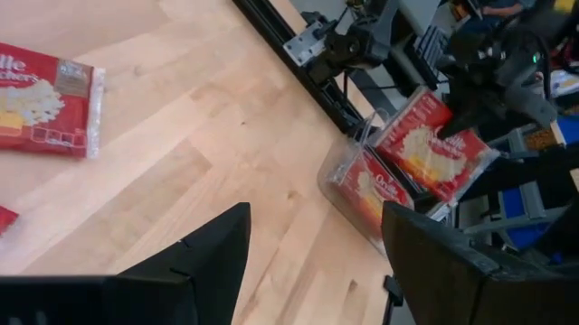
What is the current distance between the fingertips and the popcorn bag at (434, 148) in cm? -> ~36.7 cm
To grab the basket at (367, 184), do I steer left or right? -> right
How far does the hand need to go straight ahead to be even with the basket at (367, 184) in cm? -> ~34.7 cm
